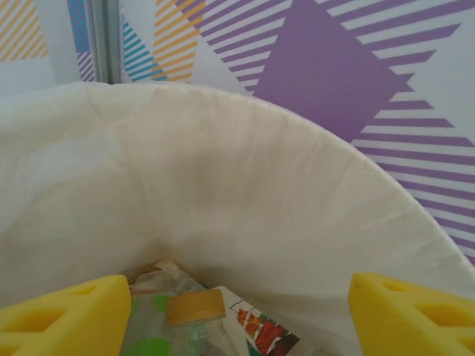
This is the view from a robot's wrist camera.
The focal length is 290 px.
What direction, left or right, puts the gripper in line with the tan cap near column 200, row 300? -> Left
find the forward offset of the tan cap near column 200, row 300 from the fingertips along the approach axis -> 94 mm
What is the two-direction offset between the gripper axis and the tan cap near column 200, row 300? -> Left 28 mm; down 113 mm
